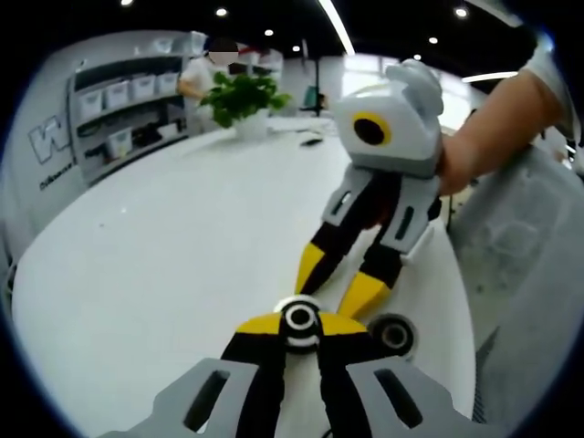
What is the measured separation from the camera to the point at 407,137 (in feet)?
0.321

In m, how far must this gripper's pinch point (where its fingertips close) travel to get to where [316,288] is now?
0.043

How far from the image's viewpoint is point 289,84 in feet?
12.413

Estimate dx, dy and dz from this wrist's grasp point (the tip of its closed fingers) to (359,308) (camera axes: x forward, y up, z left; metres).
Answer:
(-0.004, 0.004, -0.037)

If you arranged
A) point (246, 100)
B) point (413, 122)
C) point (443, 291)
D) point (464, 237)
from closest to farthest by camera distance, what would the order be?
point (413, 122) < point (443, 291) < point (464, 237) < point (246, 100)

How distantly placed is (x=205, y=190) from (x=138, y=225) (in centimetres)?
14.6

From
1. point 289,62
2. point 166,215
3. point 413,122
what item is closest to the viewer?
point 413,122

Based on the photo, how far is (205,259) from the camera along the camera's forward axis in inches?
7.46

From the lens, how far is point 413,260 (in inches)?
4.21

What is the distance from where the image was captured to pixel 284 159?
47.5 cm

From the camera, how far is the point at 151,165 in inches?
22.11

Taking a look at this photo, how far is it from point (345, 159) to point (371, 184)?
1.182 feet

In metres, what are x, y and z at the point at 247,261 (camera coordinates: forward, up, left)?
(0.189, -0.037, 0.050)

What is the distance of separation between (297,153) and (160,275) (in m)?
0.454

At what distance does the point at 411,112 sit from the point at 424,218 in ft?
0.226

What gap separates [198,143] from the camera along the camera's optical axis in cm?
78.7

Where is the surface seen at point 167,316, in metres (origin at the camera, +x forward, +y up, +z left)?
(0.129, -0.081, 0.114)

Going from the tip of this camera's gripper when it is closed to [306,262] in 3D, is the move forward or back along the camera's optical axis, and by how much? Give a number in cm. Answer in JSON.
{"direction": "forward", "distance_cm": 3.8}

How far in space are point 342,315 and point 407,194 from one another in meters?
0.096

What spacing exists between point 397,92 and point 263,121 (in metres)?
0.722

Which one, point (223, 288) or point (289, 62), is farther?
point (289, 62)

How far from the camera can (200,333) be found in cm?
12.1

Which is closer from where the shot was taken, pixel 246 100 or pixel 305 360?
pixel 305 360

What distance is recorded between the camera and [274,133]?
825 millimetres

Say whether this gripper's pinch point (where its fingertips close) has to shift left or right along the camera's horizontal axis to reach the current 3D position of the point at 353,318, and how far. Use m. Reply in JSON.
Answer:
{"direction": "right", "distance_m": 0.035}

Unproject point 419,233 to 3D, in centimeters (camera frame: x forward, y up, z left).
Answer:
(10.8, -0.6, -7.9)
